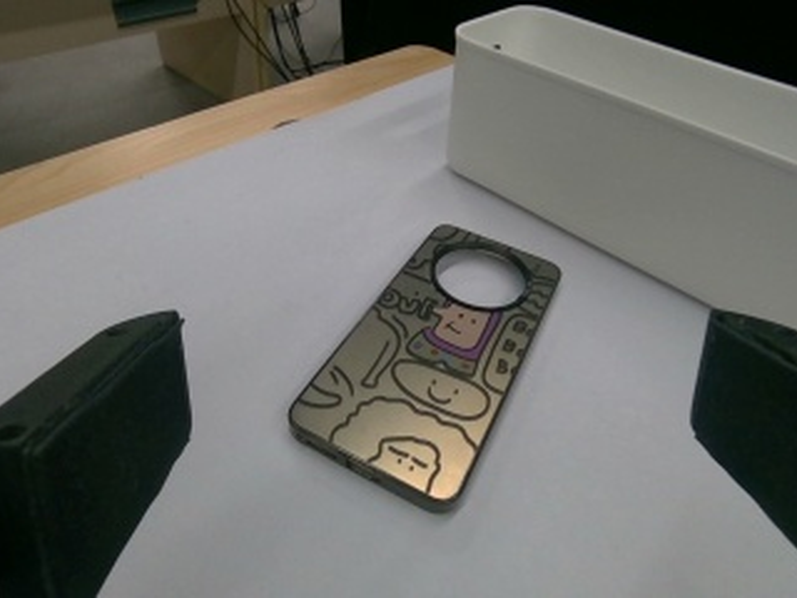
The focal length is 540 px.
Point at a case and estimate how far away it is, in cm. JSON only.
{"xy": [429, 362], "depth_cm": 24.8}
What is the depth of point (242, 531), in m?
0.199
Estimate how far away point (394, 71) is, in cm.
55.5
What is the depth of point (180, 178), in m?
0.361
